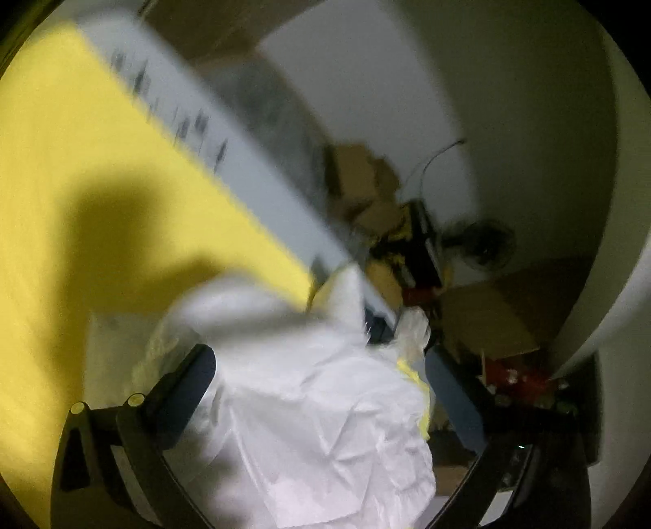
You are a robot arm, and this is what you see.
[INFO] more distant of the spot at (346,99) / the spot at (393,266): the spot at (393,266)
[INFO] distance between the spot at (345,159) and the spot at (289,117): 1.2 ft
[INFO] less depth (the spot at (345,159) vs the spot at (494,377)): the spot at (345,159)
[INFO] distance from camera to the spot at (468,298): 6.5 ft
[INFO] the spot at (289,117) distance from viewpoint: 3.4 ft
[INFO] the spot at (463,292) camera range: 6.7 ft
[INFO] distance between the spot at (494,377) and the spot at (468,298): 2.6 ft
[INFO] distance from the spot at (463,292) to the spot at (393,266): 3.2 ft
